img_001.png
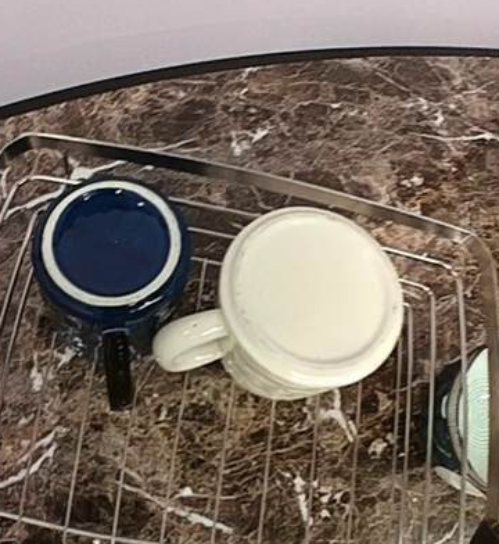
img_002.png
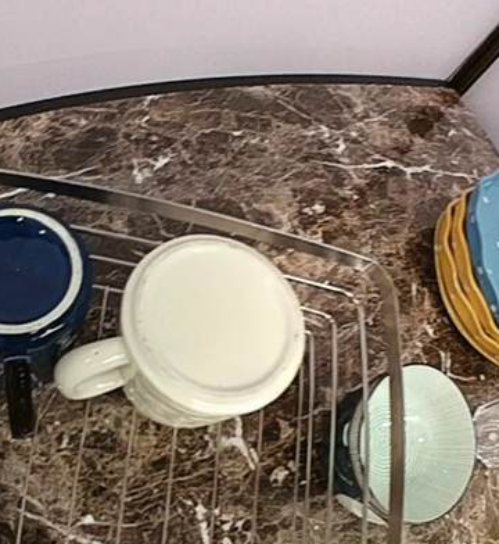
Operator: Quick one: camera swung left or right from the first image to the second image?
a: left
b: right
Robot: b
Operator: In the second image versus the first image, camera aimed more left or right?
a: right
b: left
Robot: a
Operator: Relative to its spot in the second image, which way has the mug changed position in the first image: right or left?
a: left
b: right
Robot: b
